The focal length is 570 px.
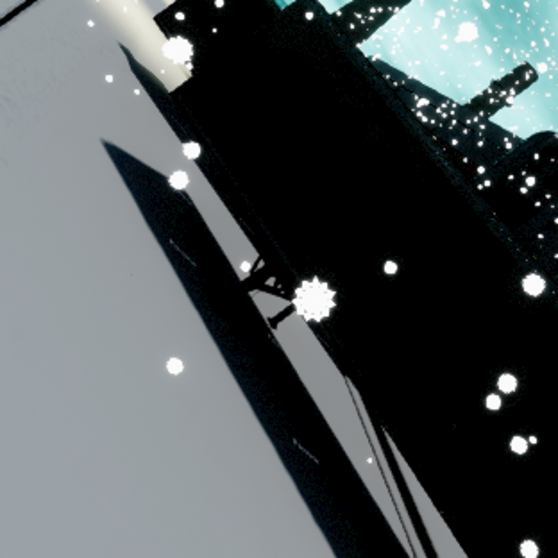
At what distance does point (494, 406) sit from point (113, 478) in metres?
3.32

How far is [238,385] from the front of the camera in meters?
8.21

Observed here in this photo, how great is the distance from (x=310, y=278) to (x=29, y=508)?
15.3 feet

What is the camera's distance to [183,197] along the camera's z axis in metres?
11.8

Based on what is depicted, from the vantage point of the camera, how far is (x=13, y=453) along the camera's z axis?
4.33m

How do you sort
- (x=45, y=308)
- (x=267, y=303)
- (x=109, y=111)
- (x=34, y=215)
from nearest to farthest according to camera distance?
(x=45, y=308) → (x=34, y=215) → (x=109, y=111) → (x=267, y=303)

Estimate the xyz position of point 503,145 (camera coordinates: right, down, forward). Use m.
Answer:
(11.58, -6.90, 27.32)

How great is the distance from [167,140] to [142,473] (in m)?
9.89

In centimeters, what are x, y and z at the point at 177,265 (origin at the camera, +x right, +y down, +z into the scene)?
(-144, -28, 912)

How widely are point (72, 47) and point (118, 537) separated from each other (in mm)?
9690

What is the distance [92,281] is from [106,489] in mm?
2473

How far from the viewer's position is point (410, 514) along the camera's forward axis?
1083 centimetres

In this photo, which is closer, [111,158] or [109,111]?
[111,158]

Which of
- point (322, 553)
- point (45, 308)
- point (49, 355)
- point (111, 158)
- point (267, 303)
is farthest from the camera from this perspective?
point (267, 303)

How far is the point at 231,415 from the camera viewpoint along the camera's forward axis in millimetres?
7422

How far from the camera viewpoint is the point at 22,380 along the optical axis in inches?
189

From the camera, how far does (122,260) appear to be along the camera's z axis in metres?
7.60

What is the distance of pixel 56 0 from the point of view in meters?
12.7

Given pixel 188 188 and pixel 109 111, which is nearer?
pixel 109 111

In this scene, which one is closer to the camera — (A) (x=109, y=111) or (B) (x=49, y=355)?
(B) (x=49, y=355)

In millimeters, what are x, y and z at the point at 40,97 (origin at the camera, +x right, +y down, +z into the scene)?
(-3248, -2609, 8471)

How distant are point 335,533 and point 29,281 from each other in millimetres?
4872

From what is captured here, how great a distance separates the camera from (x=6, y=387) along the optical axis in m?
4.63
